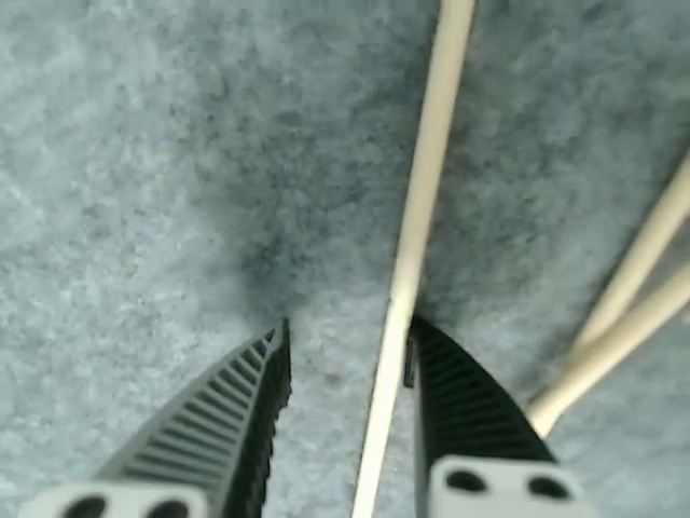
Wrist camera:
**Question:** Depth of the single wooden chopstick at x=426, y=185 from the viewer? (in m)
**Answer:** 0.106

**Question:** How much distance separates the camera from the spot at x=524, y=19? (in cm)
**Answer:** 9.2

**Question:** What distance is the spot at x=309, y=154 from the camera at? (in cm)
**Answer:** 10.4

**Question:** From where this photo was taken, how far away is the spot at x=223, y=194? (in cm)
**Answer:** 10.9

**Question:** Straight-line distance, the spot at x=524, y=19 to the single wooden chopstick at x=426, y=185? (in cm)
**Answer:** 3.6

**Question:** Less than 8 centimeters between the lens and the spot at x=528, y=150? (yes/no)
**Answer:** no

